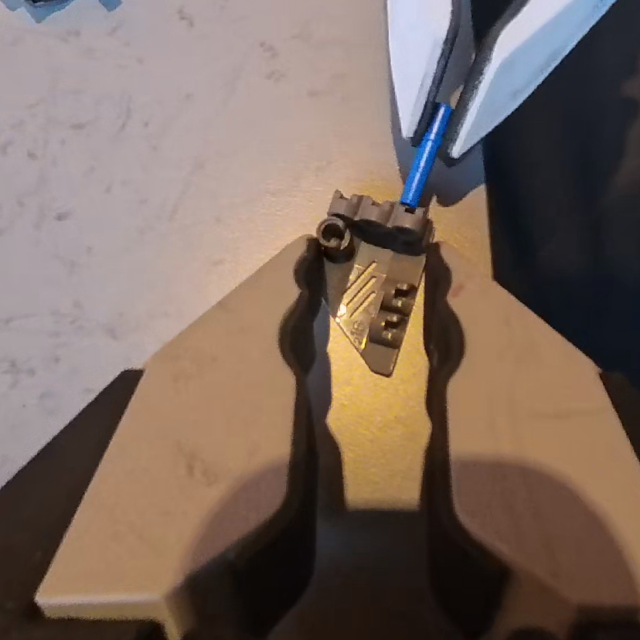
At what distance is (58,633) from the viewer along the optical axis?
2.55 inches

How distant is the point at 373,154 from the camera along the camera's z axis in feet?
0.52

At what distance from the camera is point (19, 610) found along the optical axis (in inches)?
2.62

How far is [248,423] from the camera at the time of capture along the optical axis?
0.09 metres

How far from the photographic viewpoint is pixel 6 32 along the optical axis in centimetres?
17.3

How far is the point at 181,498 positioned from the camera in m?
0.08

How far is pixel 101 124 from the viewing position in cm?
16.7

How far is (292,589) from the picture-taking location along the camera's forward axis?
0.08m
